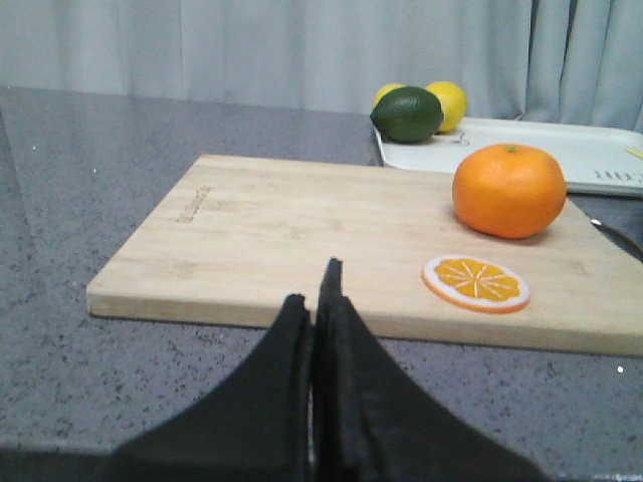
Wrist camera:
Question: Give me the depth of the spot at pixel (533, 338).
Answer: It's roughly 25.4 cm from the lens.

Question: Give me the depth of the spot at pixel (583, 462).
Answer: It's roughly 19.5 cm from the lens.

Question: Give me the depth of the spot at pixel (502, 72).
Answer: It's roughly 74.9 cm from the lens.

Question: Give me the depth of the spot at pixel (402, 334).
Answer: It's roughly 25.7 cm from the lens.

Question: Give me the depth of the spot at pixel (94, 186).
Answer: It's roughly 42.6 cm from the lens.

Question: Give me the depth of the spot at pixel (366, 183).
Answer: It's roughly 43.0 cm from the lens.

